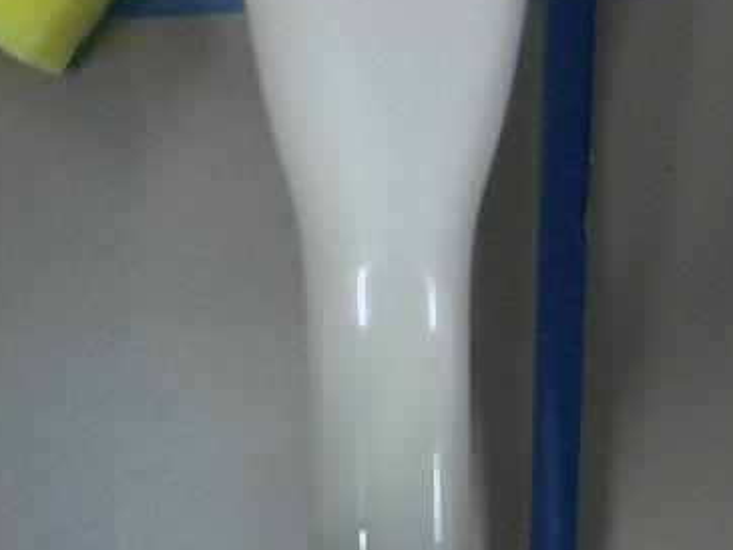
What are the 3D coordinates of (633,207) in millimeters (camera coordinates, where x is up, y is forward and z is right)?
(13, 196, 54)

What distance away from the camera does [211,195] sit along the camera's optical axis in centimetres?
20.2

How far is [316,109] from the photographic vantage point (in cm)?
12.3

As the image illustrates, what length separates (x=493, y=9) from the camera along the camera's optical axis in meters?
0.124

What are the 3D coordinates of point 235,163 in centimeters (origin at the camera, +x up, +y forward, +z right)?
(2.4, 20.0, -2.8)

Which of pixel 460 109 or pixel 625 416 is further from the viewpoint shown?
pixel 625 416

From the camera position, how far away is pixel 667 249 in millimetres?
196

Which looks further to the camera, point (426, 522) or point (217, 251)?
point (217, 251)

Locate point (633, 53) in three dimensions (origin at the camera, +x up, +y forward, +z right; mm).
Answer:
(44, 193, 53)

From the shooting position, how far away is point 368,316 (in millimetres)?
122

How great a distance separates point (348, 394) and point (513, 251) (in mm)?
85

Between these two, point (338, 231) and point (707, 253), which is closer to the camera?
point (338, 231)

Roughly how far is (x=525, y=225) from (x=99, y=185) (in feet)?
0.301

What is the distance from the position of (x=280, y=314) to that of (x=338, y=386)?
8.2 centimetres

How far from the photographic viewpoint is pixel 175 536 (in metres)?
0.211

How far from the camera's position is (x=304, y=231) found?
0.130 m

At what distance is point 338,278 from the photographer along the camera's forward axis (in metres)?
0.124

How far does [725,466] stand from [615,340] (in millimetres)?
36

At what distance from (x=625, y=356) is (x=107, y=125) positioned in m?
0.121

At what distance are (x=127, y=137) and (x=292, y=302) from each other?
5.0cm

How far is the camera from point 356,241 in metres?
0.122
